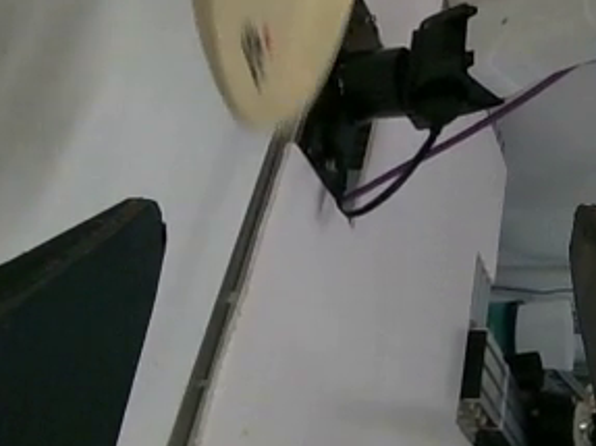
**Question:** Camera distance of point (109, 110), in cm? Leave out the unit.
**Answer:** 46

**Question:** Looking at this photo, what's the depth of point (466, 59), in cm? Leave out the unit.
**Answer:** 62

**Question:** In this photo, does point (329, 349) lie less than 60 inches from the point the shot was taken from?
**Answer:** yes

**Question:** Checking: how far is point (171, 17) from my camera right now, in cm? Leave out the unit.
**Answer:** 52

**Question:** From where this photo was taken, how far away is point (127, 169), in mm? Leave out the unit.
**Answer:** 479

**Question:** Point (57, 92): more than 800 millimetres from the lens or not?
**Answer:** no

